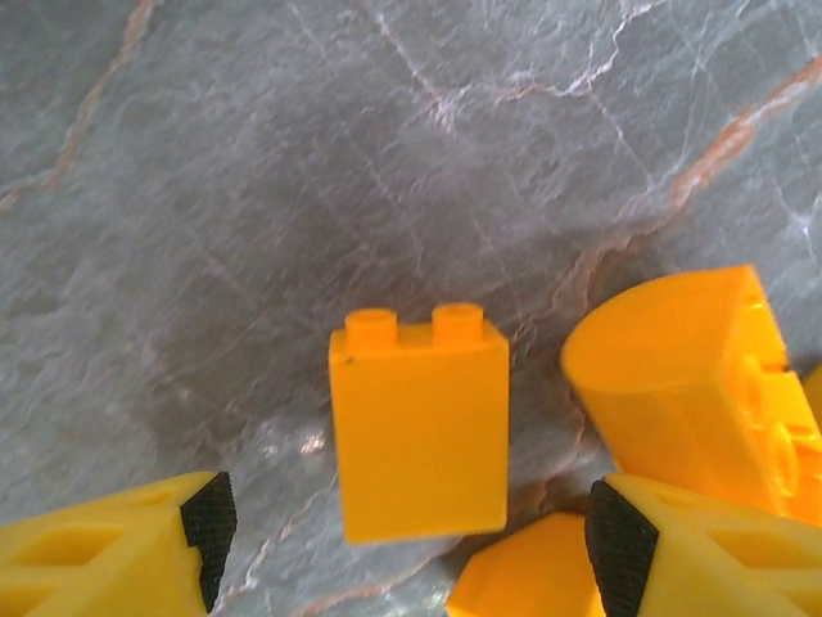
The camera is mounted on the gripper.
Question: move needed by the fingertips to reach the orange lego located at 420,388, gripper frame
Measure in cm. Digits only. Positive means right and up and forward.
Answer: [0.1, 2.2, 0.4]

